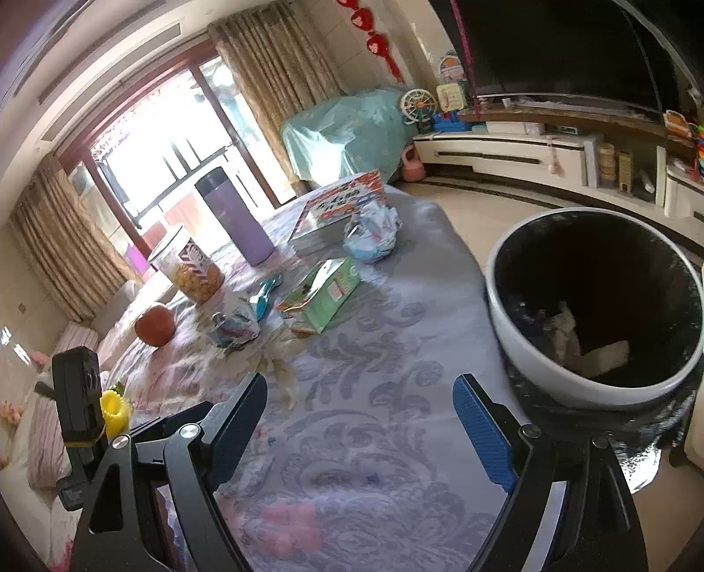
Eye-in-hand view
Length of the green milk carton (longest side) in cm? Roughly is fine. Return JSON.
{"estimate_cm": 9}
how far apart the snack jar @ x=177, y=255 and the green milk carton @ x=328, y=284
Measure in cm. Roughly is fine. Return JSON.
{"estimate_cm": 32}
